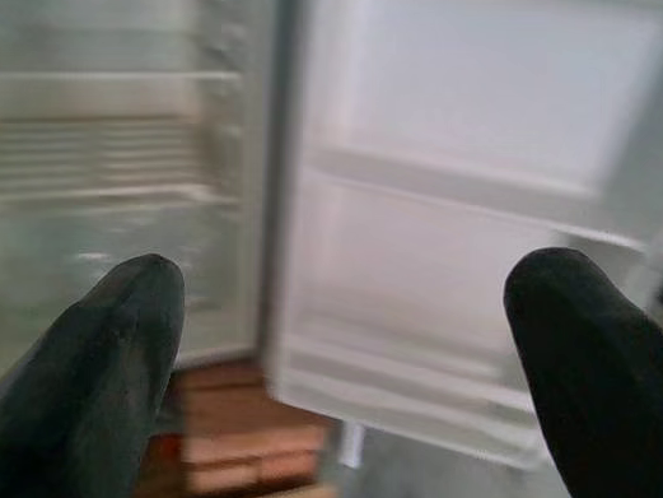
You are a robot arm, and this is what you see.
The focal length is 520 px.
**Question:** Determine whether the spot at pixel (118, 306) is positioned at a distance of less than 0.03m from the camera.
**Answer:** no

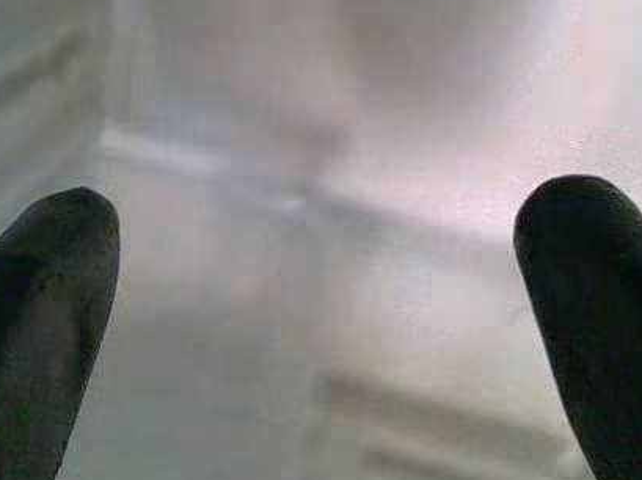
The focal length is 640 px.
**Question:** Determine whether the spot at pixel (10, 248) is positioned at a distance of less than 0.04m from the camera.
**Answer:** no

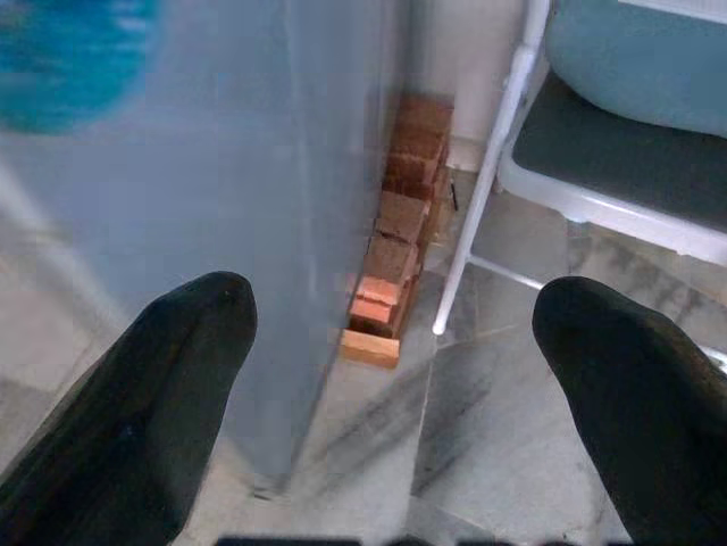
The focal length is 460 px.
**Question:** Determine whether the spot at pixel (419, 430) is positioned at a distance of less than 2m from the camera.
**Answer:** yes

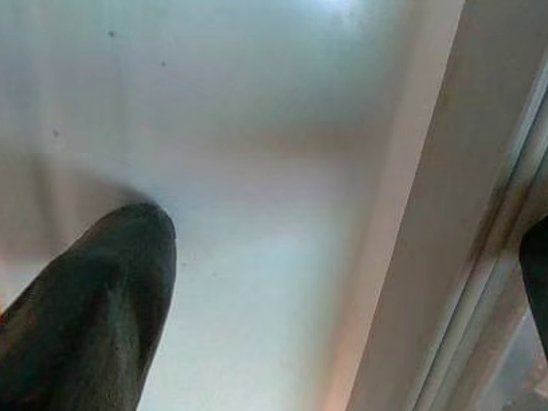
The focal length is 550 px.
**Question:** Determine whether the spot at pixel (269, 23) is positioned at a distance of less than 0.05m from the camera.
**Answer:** no

